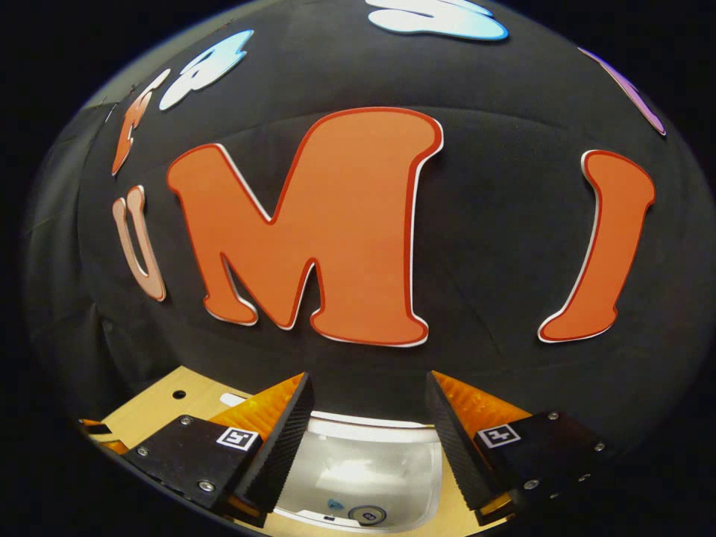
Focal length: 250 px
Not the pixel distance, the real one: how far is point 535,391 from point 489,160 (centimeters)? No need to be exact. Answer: 44 centimetres
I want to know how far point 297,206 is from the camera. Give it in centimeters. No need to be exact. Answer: 22 centimetres
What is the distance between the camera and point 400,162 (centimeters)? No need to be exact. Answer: 18 centimetres
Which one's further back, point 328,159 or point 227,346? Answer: point 227,346
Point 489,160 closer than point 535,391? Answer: yes
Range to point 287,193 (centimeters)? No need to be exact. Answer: 21 centimetres
